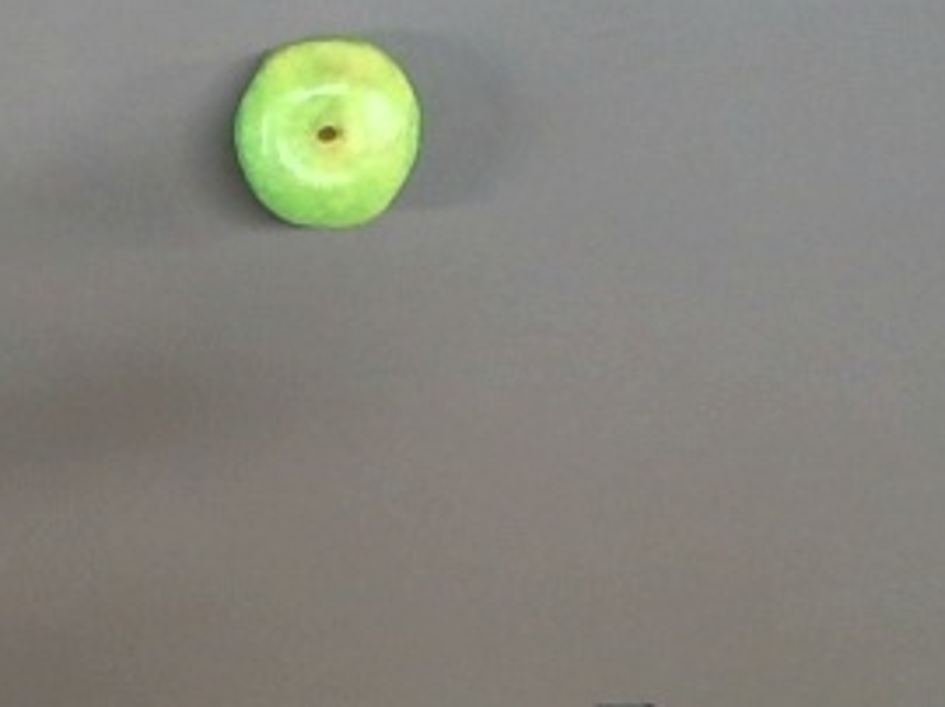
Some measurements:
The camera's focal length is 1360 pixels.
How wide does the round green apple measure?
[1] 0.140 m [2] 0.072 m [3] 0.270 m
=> [2]
